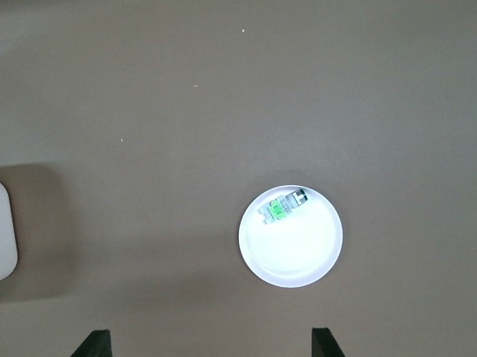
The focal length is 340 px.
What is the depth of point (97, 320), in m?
0.649
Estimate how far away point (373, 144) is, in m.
0.606
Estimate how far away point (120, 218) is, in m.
0.633
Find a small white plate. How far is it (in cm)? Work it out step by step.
Pixel: (291, 252)
Edge pixels: (239, 236), (342, 236)
Span in the image = 342 - 239 = 103 px
True span ≈ 18.5 cm
Distance from the camera = focal length · true span / span in the image = 340 · 18.5 / 103 = 61.1 cm
